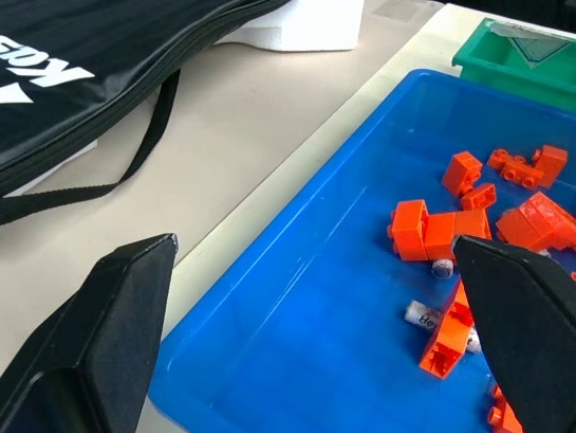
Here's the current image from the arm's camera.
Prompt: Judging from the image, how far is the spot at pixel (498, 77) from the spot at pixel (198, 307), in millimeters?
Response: It comes to 314 millimeters.

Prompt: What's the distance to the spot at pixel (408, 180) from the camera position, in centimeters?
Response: 34.1 centimeters.

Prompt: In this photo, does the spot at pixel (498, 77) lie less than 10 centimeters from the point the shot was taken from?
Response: no

